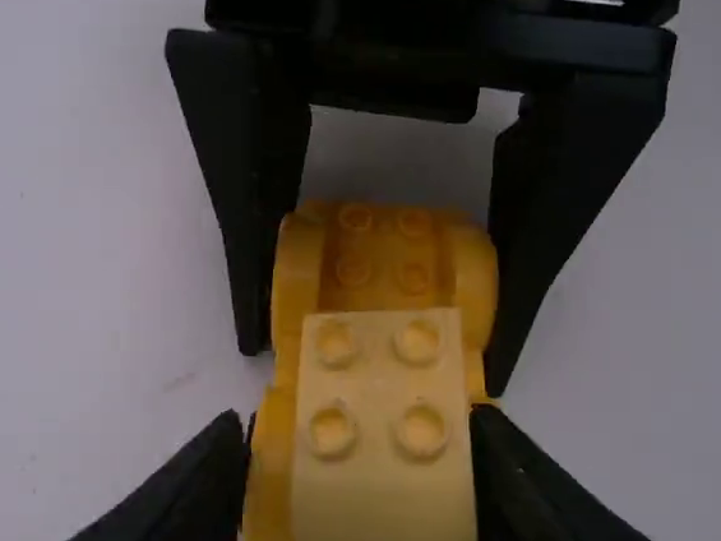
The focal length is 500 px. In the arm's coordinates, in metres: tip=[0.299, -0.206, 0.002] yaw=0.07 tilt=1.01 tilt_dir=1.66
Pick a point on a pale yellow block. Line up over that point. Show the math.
Pale yellow block: at (383, 456)
Where the gripper would land: (358, 434)
Offset right in the picture ≈ 0.004 m
Offset up in the picture ≈ -0.006 m
Picture right, in the arm's axes = (cos(yaw), sin(yaw)) = (cos(0.07), sin(0.07)) = (0.998, 0.070)
Picture up, in the arm's axes = (-sin(yaw), cos(yaw)) = (-0.070, 0.998)
Move = offset right · picture right + offset up · picture up = 0.004 · (0.998, 0.070) + (-0.006) · (-0.070, 0.998) = (0.004, -0.006) m
Target = tip + move = (0.299, -0.206) + (0.004, -0.006) = (0.303, -0.212) m
Distance to move = √(0.004² + (-0.006)²) = 0.007 m
Lined up before the move (within 0.02 m)? 0.007 < 0.02, so yes
